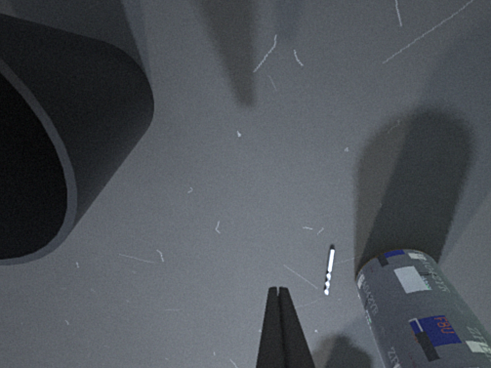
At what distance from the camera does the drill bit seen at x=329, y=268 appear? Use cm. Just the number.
23.7

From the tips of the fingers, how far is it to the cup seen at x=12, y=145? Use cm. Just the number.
15.4

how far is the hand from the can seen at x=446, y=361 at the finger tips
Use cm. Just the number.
9.7

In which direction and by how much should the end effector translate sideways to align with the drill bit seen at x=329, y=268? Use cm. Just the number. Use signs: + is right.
5.2

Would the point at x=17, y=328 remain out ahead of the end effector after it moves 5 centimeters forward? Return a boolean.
True

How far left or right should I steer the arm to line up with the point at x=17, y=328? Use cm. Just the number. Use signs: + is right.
-26.8

